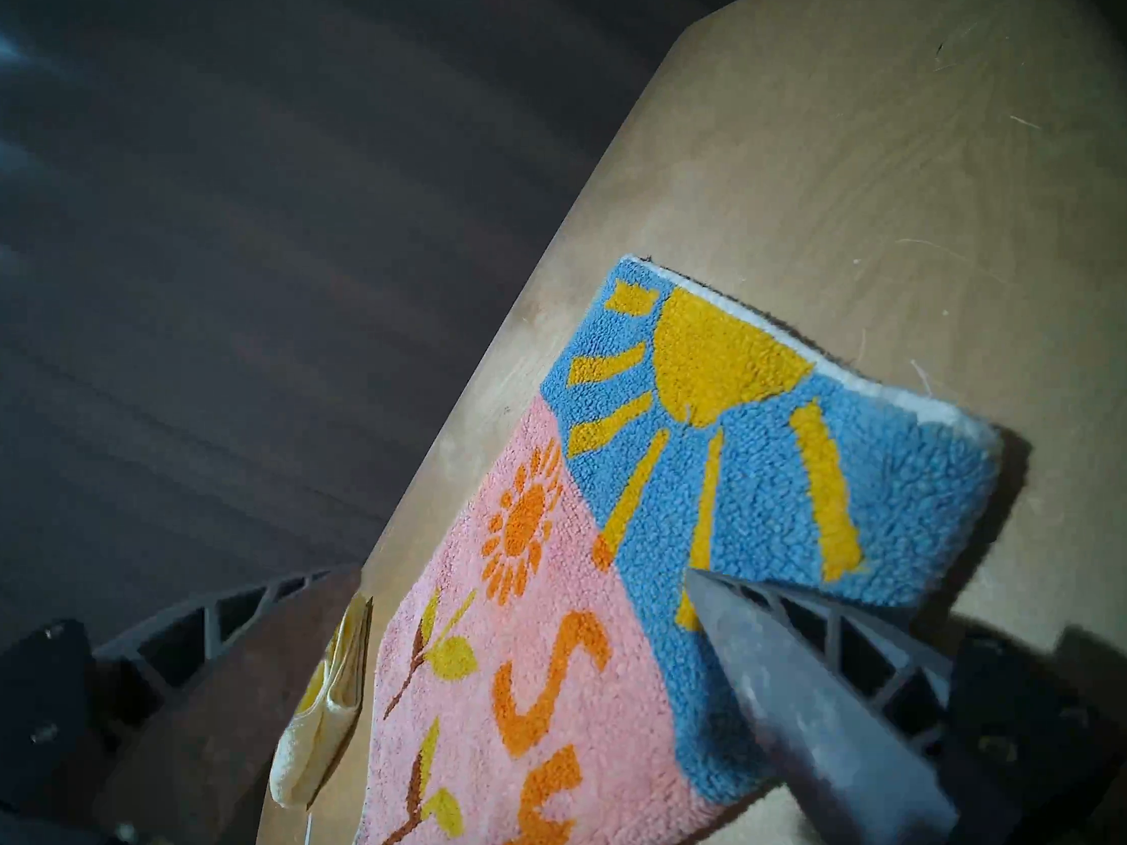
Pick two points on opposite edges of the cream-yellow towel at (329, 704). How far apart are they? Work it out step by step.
Actual size ~ 19.9 cm
Opposite edges: (280, 803), (367, 629)
Size in the image = sqrt((367 - 280)**2 + (803 - 629)**2) = 195 px
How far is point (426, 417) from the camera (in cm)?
120.0
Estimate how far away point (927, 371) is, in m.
0.12
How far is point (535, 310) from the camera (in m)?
0.48
